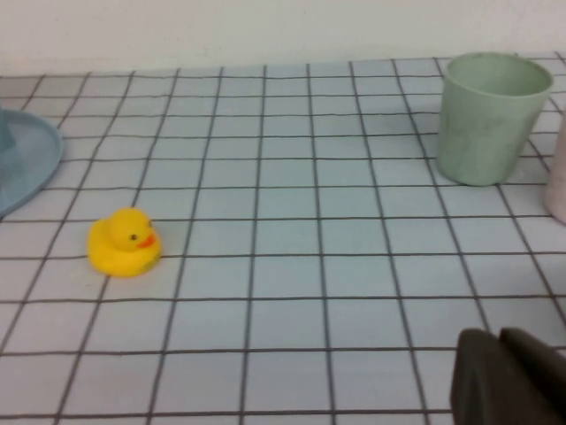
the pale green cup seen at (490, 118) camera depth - 35.7 cm
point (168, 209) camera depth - 38.4 cm
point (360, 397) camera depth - 27.4 cm
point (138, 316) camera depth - 31.2 cm
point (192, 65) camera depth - 54.9 cm
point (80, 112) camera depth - 48.6 cm
